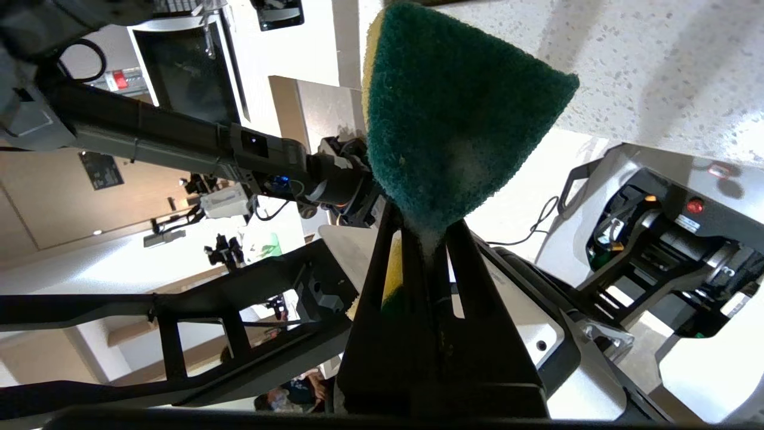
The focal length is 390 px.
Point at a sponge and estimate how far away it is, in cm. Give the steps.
Location: (465, 100)
Endpoints: (381, 186), (489, 35)
Span in pixels = √((489 - 381)² + (186 - 35)²) = 186 px
Physical span ≈ 4.5 cm
Distance = focal length · physical span / span in pixels = 390 · 4.5 / 186 = 9.4 cm
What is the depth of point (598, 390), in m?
0.37
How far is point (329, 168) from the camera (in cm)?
64.3
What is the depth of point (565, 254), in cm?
111.7
